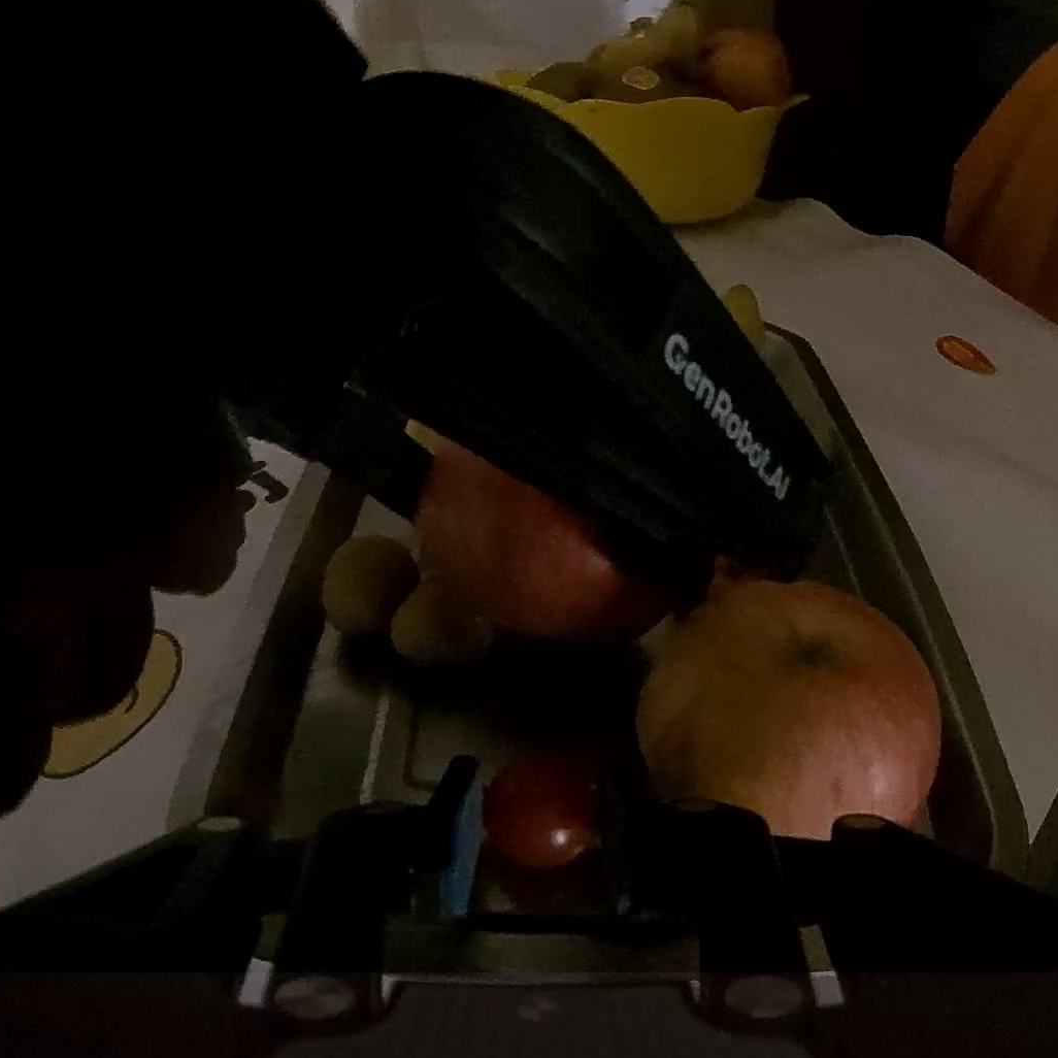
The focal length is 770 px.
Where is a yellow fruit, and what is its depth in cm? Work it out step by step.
Pixel: (369, 575)
Opposite edges: (334, 626), (396, 540)
Size in pixels = √((396 - 334)² + (626 - 540)²) = 106 px
Actual size ≈ 2.9 cm
Distance from the camera = focal length · actual size / size in pixels = 770 · 2.9 / 106 = 21.1 cm
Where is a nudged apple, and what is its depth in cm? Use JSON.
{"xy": [788, 701], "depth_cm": 13.2}
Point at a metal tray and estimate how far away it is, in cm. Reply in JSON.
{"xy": [335, 724], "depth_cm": 19.3}
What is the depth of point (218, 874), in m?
0.074
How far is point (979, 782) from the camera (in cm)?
15.7
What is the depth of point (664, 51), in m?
0.396
